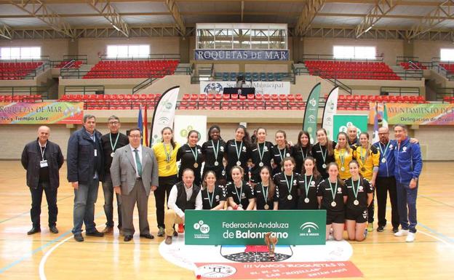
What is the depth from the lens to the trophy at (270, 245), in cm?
502.3
